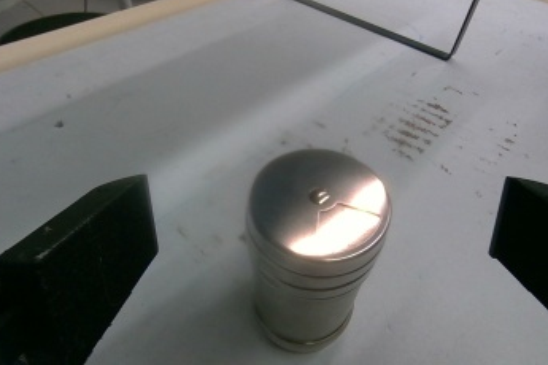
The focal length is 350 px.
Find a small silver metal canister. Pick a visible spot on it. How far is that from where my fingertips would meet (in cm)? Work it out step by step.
Where the fingertips would meet: at (317, 197), depth ≈ 11.4 cm
Small silver metal canister: at (318, 208), depth ≈ 9.4 cm
Forward = object depth − fingertip depth = 9.4 − 11.4 = -2.0 cm
Right of the fingertips ≈ -0.1 cm
Down from the fingertips ≈ 0.2 cm
Total distance = √(forward² + right² + down²) = √((-2.0)² + (-0.1)² + 0.2²) = 2.0 cm
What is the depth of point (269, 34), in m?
0.333
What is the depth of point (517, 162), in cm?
22.7
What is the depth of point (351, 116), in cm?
25.1
